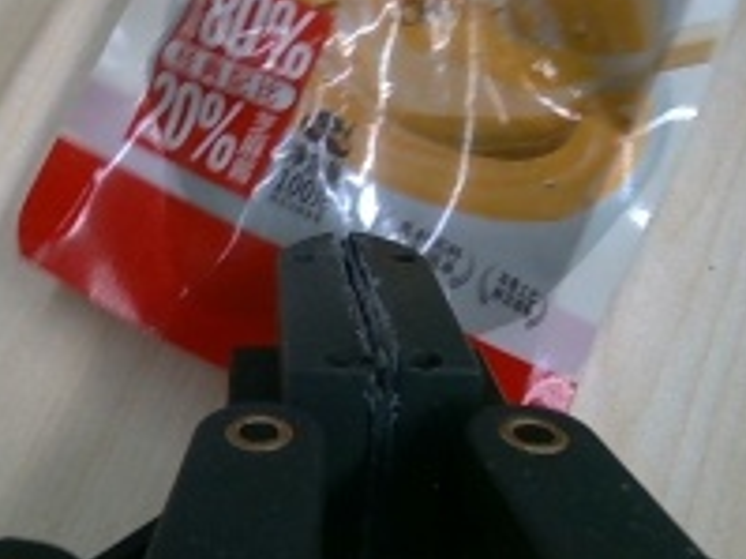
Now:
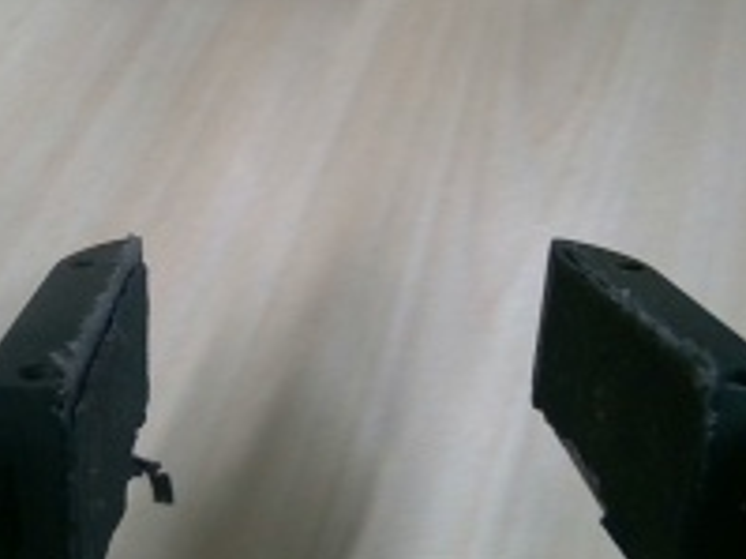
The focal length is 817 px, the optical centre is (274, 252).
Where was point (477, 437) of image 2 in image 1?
hidden
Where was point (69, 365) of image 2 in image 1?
on the gripper
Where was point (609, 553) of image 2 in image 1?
out of view
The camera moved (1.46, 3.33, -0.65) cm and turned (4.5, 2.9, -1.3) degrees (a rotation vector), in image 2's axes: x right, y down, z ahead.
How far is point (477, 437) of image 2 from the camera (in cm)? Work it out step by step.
Same point in image 1: hidden, so can't triangulate
Estimated depth ≈ 14.2 cm
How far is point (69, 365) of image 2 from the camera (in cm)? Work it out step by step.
Same point in image 1: it moves with the camera, so can't triangulate
Estimated depth ≈ 7.2 cm
